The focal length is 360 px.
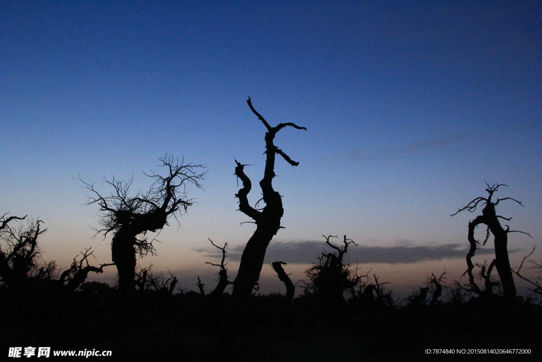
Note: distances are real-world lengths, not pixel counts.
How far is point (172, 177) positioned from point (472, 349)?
13524 mm

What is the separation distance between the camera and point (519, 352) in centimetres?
1028

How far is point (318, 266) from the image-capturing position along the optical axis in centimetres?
2352

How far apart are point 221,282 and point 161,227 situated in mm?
4541

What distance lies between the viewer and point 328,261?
23344mm

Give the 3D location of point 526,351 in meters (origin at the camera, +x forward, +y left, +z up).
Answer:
(10.27, -7.29, -4.85)

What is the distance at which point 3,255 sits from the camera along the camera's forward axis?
63.5 ft

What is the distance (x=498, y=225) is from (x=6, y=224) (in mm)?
24355

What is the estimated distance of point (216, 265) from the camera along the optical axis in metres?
18.4

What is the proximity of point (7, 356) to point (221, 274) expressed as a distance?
31.8ft

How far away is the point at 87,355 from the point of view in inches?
394

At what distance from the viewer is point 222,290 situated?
63.6 feet

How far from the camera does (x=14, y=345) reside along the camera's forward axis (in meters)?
11.7

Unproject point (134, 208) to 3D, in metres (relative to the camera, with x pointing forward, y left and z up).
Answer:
(16.89, 6.42, -1.27)

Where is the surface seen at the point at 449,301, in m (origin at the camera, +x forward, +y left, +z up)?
(15.75, -7.79, -5.28)

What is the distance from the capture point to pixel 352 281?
23.4 m
